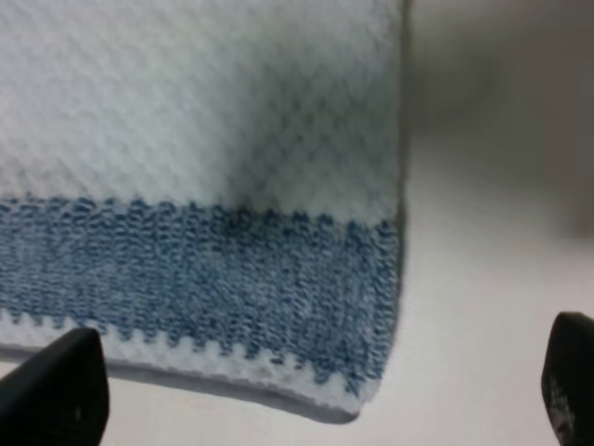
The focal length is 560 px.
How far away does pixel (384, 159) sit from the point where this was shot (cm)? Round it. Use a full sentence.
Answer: The range from the camera to pixel (384, 159) is 15 centimetres.
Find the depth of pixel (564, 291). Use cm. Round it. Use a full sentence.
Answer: The distance from the camera to pixel (564, 291) is 16 centimetres.
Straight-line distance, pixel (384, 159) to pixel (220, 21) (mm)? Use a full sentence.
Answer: A straight line from pixel (384, 159) to pixel (220, 21) would be 60 millimetres long.
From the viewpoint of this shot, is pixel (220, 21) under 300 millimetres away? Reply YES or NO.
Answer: YES.
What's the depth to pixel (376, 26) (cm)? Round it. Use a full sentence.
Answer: The depth of pixel (376, 26) is 15 centimetres.
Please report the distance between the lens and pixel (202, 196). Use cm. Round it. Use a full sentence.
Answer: The camera sees pixel (202, 196) at a depth of 17 centimetres.
